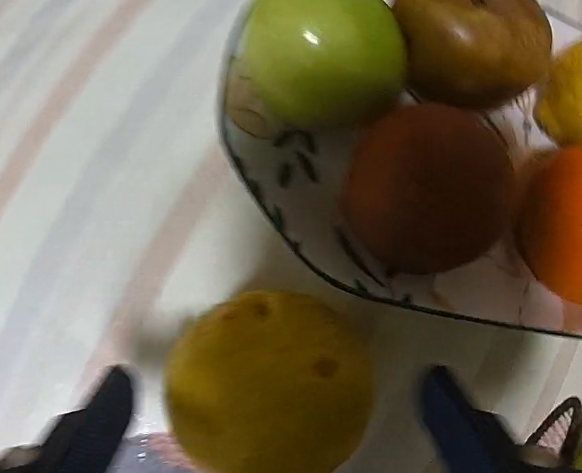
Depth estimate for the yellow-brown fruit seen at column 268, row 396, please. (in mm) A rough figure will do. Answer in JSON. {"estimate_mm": 94}
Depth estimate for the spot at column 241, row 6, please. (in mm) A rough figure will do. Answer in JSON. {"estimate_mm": 180}
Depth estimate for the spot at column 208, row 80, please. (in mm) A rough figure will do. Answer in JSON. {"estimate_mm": 171}
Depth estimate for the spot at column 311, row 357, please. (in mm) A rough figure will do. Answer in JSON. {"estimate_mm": 100}
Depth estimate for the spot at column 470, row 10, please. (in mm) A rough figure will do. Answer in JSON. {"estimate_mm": 116}
